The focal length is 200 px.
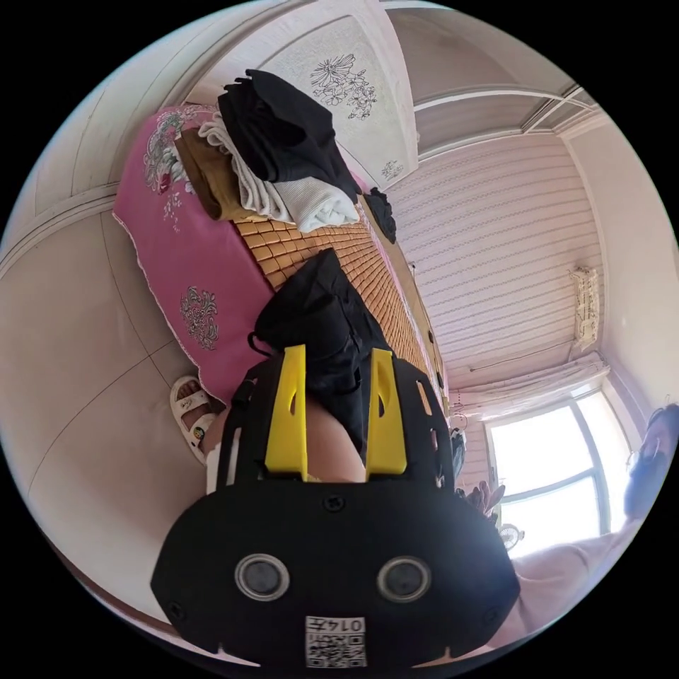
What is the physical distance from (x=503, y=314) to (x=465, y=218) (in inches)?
45.23

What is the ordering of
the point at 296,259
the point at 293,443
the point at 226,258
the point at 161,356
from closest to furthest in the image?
the point at 293,443
the point at 226,258
the point at 296,259
the point at 161,356

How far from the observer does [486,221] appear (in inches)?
56.06

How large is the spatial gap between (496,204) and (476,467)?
271.7 centimetres

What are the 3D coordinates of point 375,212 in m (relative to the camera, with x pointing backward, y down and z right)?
(-1.261, -0.989, 0.250)

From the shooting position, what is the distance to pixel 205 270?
26.8cm

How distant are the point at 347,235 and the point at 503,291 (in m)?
2.069

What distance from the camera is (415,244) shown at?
1.865m

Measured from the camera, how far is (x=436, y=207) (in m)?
1.573

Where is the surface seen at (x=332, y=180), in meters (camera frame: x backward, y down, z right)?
(-0.258, -0.272, -0.015)

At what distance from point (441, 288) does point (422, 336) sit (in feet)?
3.126

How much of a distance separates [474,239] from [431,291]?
2.469ft

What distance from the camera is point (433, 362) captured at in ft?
5.181

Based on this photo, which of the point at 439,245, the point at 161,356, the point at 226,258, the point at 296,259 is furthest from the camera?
the point at 439,245

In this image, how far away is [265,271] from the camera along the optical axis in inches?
11.15

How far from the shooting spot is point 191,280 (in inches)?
11.26

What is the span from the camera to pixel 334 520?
0.136 ft

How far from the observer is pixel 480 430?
1955 millimetres

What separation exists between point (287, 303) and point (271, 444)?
0.254 metres

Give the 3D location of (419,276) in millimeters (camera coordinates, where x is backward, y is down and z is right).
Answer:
(-2027, -776, 867)

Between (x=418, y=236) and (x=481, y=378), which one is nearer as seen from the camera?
(x=418, y=236)

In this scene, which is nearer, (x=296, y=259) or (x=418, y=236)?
(x=296, y=259)

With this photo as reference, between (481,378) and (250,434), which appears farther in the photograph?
(481,378)
